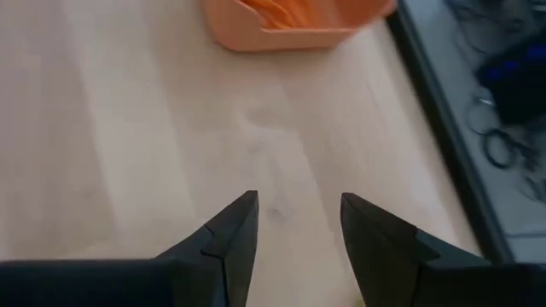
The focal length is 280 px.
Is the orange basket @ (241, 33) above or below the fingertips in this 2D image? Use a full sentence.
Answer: In the 2D image, the orange basket @ (241, 33) is above the fingertips.
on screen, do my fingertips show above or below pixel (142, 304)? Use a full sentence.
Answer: In the photo, the fingertips are above pixel (142, 304).
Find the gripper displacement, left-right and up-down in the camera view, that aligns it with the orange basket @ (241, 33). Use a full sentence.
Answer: Getting the TCP in line with the orange basket @ (241, 33) takes 3.4 cm to the left and 6.7 cm up.
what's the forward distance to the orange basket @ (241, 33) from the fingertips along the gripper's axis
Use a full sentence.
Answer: Counting only the direction the gripper points, the orange basket @ (241, 33) is ahead of the jaw tips by 11.7 cm.
